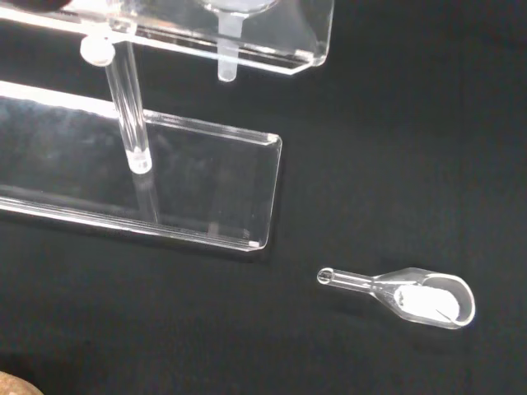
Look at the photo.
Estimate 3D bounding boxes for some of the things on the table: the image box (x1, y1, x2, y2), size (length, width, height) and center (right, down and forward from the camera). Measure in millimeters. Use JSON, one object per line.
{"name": "glass scoop", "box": [317, 267, 475, 329], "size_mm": [104, 32, 19], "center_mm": [90, 63, 341]}

